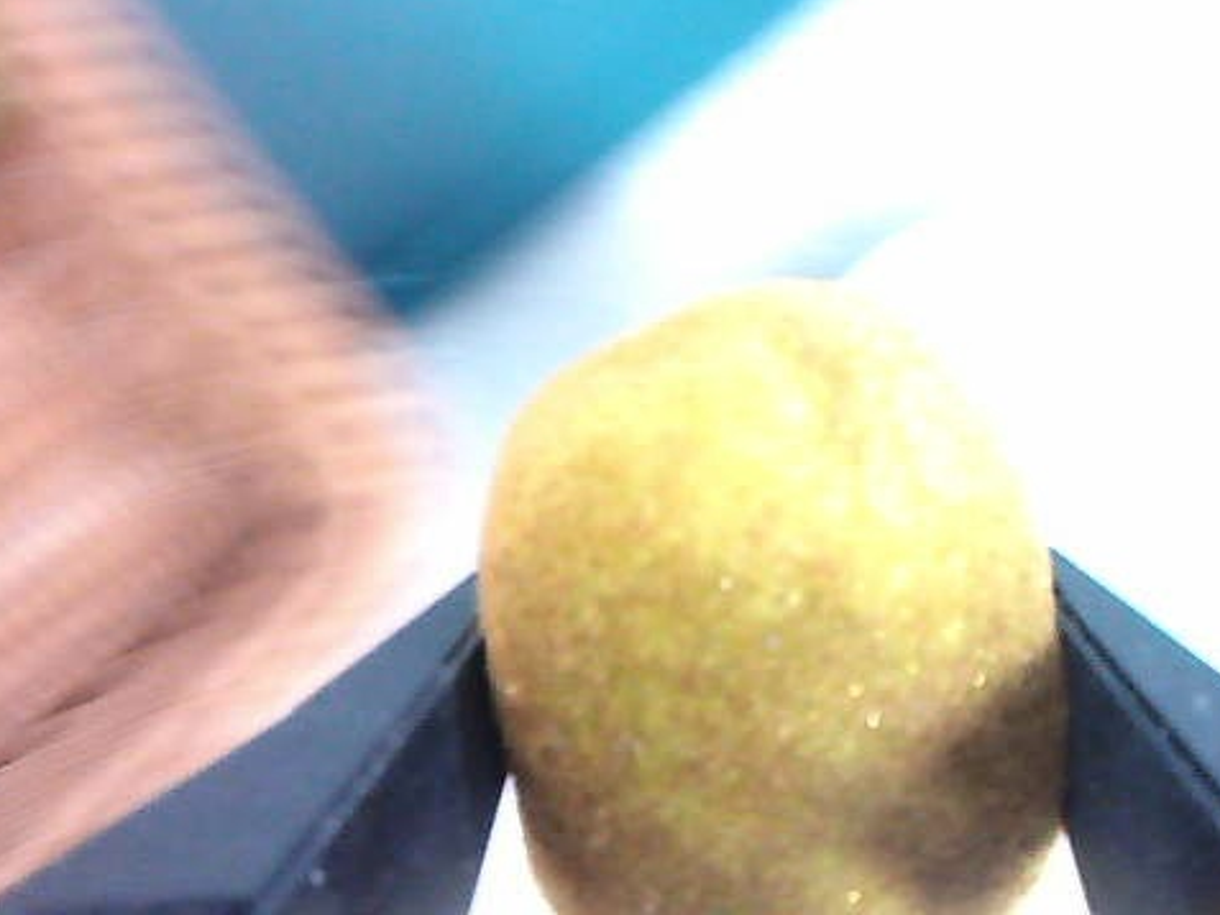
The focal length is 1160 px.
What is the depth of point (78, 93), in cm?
24.9
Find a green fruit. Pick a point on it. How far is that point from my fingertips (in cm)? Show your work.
Where the fingertips would meet: pixel (790, 582), depth ≈ 12.3 cm
Green fruit: pixel (776, 670), depth ≈ 8.6 cm
Forward = object depth − fingertip depth = 8.6 − 12.3 = -3.7 cm
Right of the fingertips ≈ -0.1 cm
Down from the fingertips ≈ -0.2 cm
Total distance = √(forward² + right² + down²) = √((-3.7)² + (-0.1)² + (-0.2)²) = 3.7 cm
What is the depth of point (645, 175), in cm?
32.5
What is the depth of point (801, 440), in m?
0.092
